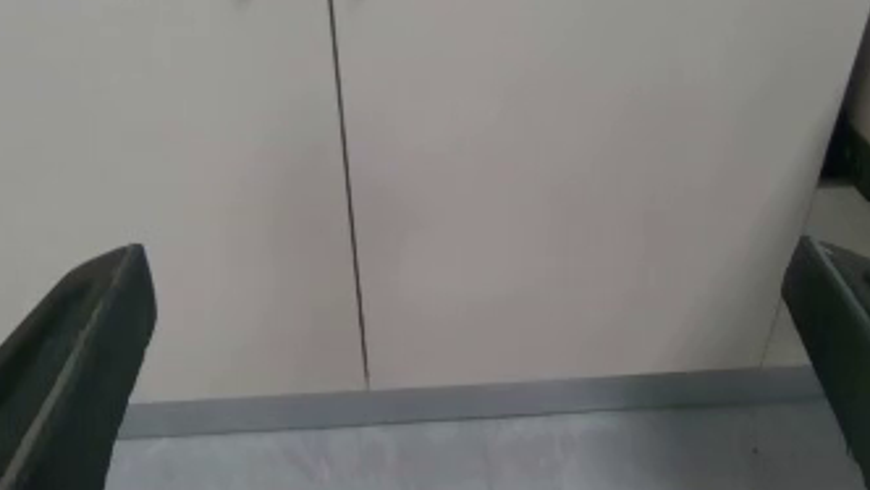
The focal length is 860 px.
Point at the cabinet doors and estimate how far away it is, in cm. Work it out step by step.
Pixel: (572, 90)
Opposite edges: (344, 107), (837, 107)
Apparent size = 837 − 344 = 493 px
Real size ≈ 41.5 cm
Distance from the camera = focal length × real size / apparent size = 860 × 41.5 / 493 = 72.4 cm
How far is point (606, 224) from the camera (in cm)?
79.4
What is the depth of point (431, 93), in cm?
69.2
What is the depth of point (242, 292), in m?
0.821
